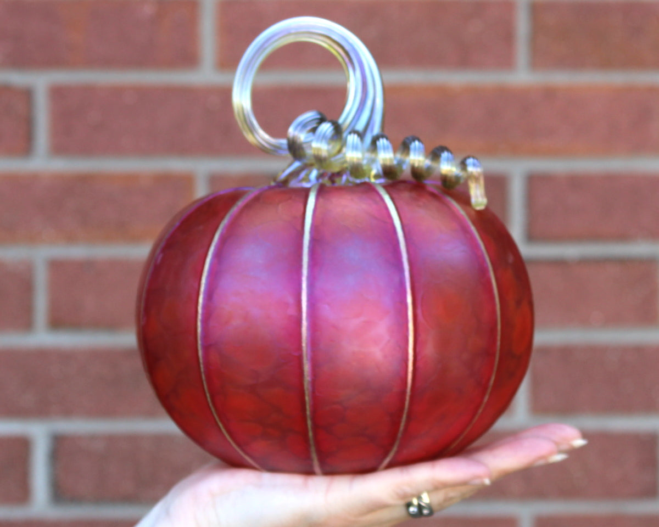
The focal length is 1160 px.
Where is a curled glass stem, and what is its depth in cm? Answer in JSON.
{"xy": [372, 159], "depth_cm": 50.0}
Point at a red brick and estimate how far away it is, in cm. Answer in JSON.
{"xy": [173, 117], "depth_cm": 68.4}
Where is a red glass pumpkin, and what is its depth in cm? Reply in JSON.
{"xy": [335, 326], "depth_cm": 45.7}
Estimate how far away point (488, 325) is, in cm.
47.6
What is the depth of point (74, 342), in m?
0.69
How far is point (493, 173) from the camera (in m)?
0.69
